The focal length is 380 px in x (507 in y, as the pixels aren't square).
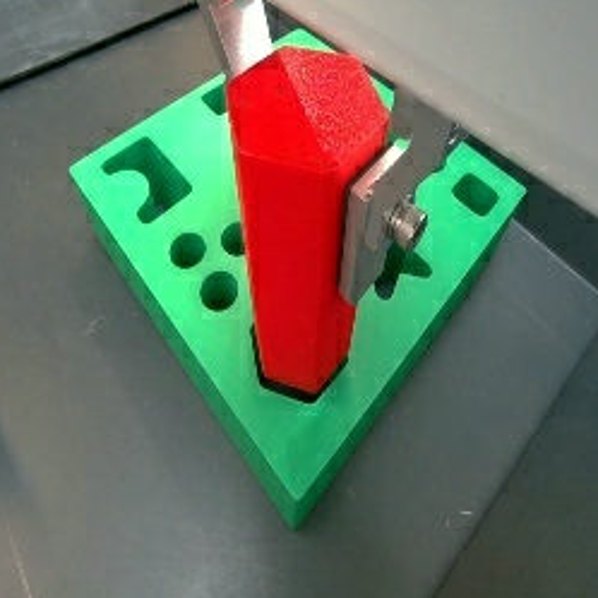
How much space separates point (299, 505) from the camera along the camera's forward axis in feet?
0.580

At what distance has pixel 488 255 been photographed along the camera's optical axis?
278 mm

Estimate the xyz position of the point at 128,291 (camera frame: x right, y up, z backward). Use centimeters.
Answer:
(-12.6, 0.4, -27.2)

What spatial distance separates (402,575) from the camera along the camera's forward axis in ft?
0.655

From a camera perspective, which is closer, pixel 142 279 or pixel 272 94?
pixel 272 94

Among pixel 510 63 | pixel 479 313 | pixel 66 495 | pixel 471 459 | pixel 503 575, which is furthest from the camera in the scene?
pixel 479 313

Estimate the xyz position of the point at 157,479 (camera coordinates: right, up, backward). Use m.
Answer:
(-0.083, -0.079, -0.215)

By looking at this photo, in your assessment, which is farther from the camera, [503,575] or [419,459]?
[419,459]

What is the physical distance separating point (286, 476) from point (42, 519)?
0.472 ft

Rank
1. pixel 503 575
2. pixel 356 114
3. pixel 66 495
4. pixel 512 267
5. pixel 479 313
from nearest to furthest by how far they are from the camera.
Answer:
pixel 356 114
pixel 503 575
pixel 66 495
pixel 479 313
pixel 512 267

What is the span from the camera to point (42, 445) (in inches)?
8.67

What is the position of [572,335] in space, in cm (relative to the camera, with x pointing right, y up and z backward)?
(19.8, -2.0, -27.3)

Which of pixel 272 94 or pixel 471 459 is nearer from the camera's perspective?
pixel 272 94

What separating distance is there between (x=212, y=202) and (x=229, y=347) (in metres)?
0.084

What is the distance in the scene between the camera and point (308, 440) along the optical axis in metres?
0.179

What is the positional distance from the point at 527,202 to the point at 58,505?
1.220 ft

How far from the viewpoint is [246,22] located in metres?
0.124

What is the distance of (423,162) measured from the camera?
0.339 feet

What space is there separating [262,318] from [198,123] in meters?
0.179

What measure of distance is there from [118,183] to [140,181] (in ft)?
0.047

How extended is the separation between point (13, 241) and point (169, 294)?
0.173 m

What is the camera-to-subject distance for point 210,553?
200 mm

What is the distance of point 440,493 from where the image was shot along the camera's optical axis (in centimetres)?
21.9
